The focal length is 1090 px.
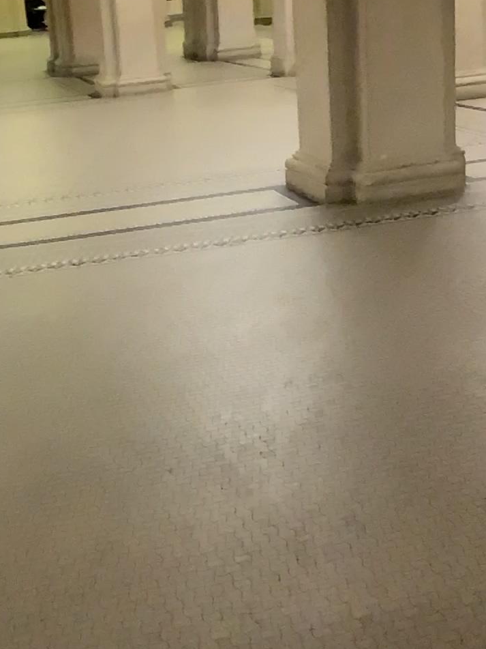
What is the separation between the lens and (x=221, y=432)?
3.89 meters

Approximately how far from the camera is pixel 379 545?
3093mm

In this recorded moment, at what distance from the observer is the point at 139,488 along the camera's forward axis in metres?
3.50

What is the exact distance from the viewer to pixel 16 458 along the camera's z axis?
378cm

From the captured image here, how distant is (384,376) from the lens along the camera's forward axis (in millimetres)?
4278

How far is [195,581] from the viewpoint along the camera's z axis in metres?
2.97

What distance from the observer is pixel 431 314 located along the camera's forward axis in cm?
492
